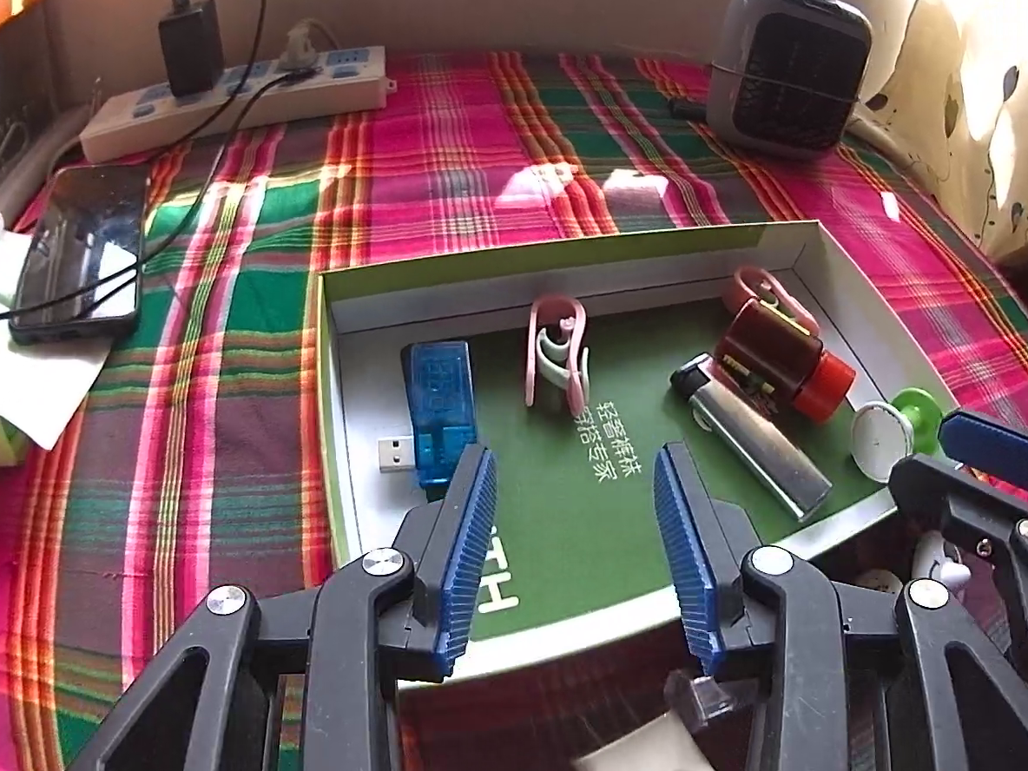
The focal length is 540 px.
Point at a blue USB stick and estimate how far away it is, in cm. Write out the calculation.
Location: (434, 367)
Endpoints: (411, 419), (475, 411)
Span in the image = sqrt((475 - 411)**2 + (419 - 411)**2) = 64 px
Real span ~ 2.2 cm
Distance = focal length * real span / span in the image = 540 * 2.2 / 64 = 18.6 cm
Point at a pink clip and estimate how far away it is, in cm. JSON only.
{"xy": [560, 313], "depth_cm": 21.1}
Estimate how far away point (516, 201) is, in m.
0.287
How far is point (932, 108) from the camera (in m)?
0.483
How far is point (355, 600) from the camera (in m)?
0.067
